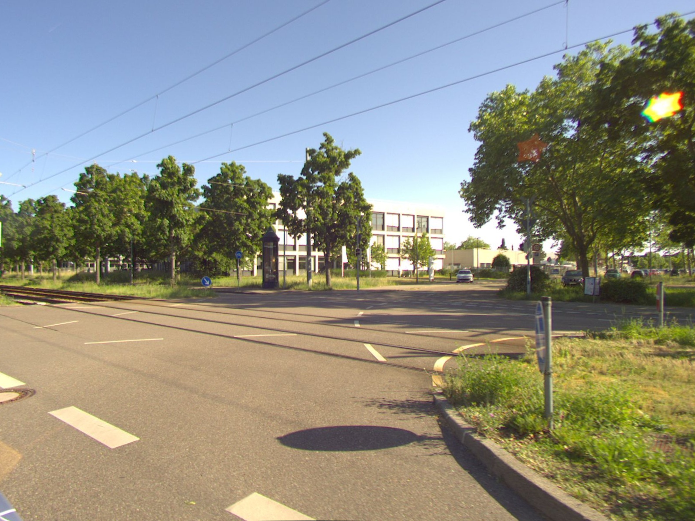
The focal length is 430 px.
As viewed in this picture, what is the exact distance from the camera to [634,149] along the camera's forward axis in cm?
2634

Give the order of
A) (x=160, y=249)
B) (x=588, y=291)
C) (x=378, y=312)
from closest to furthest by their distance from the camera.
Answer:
1. (x=378, y=312)
2. (x=588, y=291)
3. (x=160, y=249)

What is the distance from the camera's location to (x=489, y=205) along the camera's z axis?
29.9 meters

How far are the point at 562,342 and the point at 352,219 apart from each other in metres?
25.6

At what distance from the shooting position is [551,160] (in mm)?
25278

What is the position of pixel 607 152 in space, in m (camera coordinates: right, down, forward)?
(14.27, -5.81, 25.03)

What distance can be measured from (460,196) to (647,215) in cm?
1236

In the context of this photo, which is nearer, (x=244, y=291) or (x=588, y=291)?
(x=588, y=291)

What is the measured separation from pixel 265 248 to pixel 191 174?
13.9m

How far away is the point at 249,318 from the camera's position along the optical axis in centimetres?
1367

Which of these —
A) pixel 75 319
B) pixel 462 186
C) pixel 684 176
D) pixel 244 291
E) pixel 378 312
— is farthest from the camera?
pixel 244 291

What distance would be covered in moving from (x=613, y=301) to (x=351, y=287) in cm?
1992

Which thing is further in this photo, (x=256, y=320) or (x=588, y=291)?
(x=588, y=291)

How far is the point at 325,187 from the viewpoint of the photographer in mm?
33194

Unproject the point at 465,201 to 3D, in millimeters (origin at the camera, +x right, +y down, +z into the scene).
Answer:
(8921, -4361, 33724)

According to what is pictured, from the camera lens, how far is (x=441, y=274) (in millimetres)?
80757

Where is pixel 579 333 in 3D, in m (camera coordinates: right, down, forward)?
(5.41, 1.66, 10.59)

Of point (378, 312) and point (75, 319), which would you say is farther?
point (378, 312)

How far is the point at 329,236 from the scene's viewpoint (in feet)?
116

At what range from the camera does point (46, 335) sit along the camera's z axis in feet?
31.6

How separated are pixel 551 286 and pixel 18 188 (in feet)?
99.2

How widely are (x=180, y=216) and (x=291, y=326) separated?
635 inches

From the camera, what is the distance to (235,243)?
131 ft
